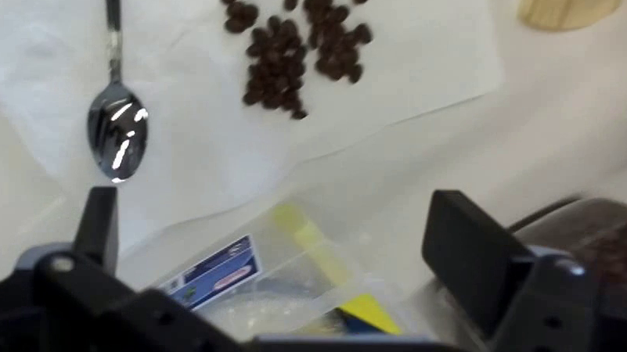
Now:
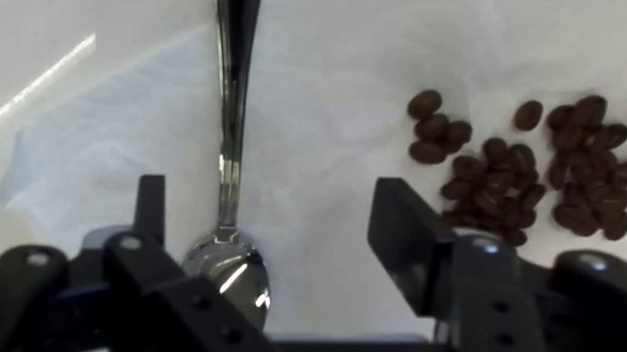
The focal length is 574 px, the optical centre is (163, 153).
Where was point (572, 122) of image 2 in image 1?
[317, 4]
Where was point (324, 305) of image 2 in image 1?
[184, 139]
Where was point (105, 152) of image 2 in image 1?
[32, 32]
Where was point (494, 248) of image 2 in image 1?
on the gripper
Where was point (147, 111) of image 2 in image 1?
[59, 2]
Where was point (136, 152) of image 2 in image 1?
[52, 29]
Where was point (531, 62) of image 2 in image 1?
out of view
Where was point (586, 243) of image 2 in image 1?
[338, 86]
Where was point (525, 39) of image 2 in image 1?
out of view
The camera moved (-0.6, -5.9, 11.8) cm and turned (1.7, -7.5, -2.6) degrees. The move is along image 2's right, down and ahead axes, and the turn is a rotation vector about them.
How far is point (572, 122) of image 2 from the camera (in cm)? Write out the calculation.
Match in image 1: (317, 4)
Lens distortion: small
Corrected for the turn = (317, 4) rotated by (-1.7, 7.5, 2.6) degrees = (406, 25)
Shift in x = 406 − 572 = -166 px
Pixels from centre = 406 − 163 = 243 px
Depth = (focal length × move right − pixels from centre × move ahead) ÷ shift = (574 × (-0.6) − 243 × 11.8) ÷ (-166) = (-344.4 − 2867.4) ÷ (-166) = -3211.8 ÷ (-166) = 19.3 cm
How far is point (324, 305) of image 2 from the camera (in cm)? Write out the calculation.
Match in image 1: (184, 139)
Lens distortion: small
Corrected for the turn = (184, 139) rotated by (-1.7, 7.5, 2.6) degrees = (260, 159)
Shift in y = 159 − 305 = -146 px
Pixels from centre = 159 − 153 = 6 px
Depth = (focal length × move down − pixels from centre × move ahead) ÷ shift = (574 × (-5.9) − 6 × 11.8) ÷ (-146) = (-3386.6 − 70.8) ÷ (-146) = -3457.4 ÷ (-146) = 23.7 cm
